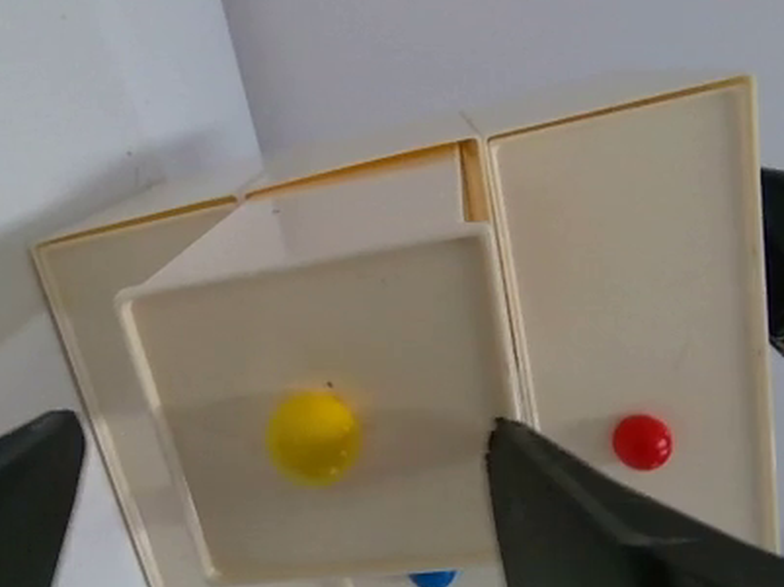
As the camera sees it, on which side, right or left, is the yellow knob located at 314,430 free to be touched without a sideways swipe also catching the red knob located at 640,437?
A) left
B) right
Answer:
A) left
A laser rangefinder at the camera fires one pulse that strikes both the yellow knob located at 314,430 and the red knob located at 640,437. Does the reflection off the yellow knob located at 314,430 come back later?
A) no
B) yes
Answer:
A) no
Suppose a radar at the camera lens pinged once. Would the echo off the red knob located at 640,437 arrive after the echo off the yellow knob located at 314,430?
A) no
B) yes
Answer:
B) yes
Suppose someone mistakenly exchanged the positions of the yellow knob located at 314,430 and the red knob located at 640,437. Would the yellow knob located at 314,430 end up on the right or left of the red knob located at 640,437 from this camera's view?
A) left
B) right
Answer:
B) right
